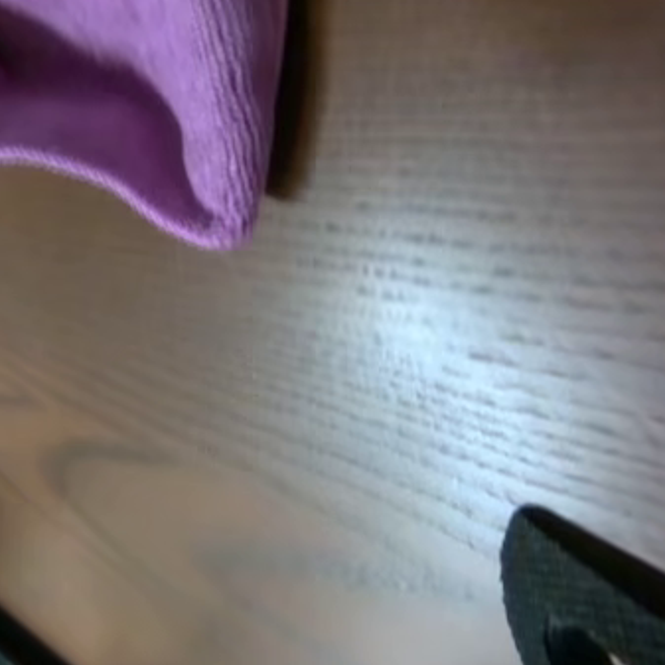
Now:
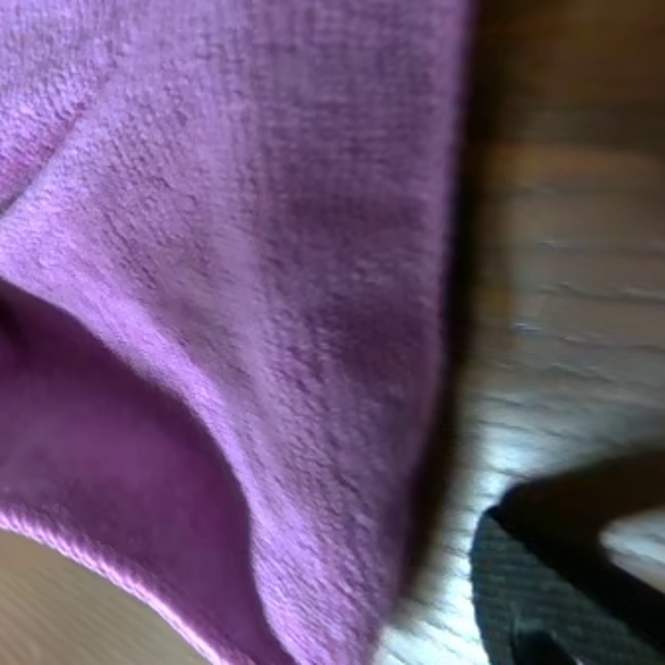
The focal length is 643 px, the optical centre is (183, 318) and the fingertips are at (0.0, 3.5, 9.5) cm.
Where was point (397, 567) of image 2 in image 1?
[271, 118]
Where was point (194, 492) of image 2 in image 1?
[143, 130]
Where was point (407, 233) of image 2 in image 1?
out of view
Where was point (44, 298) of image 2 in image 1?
[22, 8]
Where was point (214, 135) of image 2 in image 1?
out of view
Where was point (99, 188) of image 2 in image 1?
out of view
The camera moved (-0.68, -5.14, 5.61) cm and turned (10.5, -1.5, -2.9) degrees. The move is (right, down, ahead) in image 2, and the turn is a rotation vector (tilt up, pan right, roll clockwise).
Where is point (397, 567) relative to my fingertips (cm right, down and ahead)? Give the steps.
Match in image 1: (271, 118)
Lens distortion: small
Corrected for the turn = (271, 118) rotated by (-10.5, 1.5, 2.9) degrees = (291, 246)
Parallax in y = 246 - 567 = -321 px
Pixels from centre = 246 - 318 = -72 px
Depth = (focal length × move down - pixels from centre × move ahead) / parallax = (643 × (-5.14) - (-72) × 5.61) / (-321) = (-3305.02 - (-403.92)) / (-321) = -2901.1 / (-321) = 9.0 cm
Right of the camera = (x - centre x) × depth / focal length = (397 - 183) × 9.0 / 643 = 3.0 cm
Down from the camera = (y - centre y) × depth / focal length = (567 - 318) × 9.0 / 643 = 3.5 cm
Offset = (right, down, depth) - fingertips = (3.0, 3.5, 9.0) - (0.0, 3.5, 9.5) = (3.0, 0.0, -0.5) cm
If I closed now, would that point be between the fingertips? maybe
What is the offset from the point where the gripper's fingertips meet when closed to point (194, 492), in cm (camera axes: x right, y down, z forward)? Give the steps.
Match in image 1: (143, 130)
Lens distortion: small
Corrected for the turn = (143, 130) rotated by (-10.5, 1.5, 2.9) degrees = (167, 252)
Parallax in y = 252 - 492 = -240 px
Pixels from centre = 252 - 318 = -66 px
Depth = (focal length × move down - pixels from centre × move ahead) / parallax = (643 × (-5.14) - (-66) × 5.61) / (-240) = (-3305.02 - (-370.26)) / (-240) = -2934.76 / (-240) = 12.2 cm
Right of the camera = (x - centre x) × depth / focal length = (194 - 183) × 12.2 / 643 = 0.2 cm
Down from the camera = (y - centre y) × depth / focal length = (492 - 318) × 12.2 / 643 = 3.3 cm
Offset = (right, down, depth) - fingertips = (0.2, 3.3, 12.2) - (0.0, 3.5, 9.5) = (0.2, -0.2, 2.7) cm
If I closed now, would that point be between the fingertips? no
